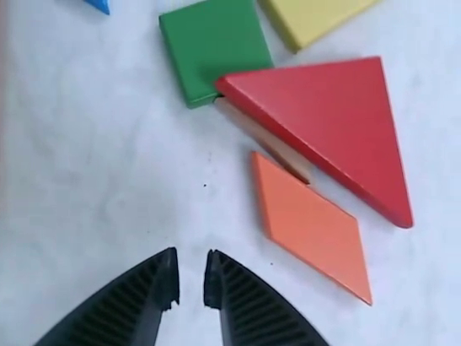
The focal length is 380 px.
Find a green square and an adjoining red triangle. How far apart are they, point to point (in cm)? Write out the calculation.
Green square: pixel (214, 38), depth: about 14.0 cm
Adjoining red triangle: pixel (329, 110), depth: about 13.9 cm
Gap across the image: about 5.0 cm
Depth gap = 14.0 - 13.9 = 0.1 cm
Total distance = sqrt(gap across the image^2 + depth gap^2) = sqrt(5.0^2 + 0.1^2) = 5.0 cm
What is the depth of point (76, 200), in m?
0.15
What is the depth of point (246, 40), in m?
0.14
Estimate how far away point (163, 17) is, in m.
0.14
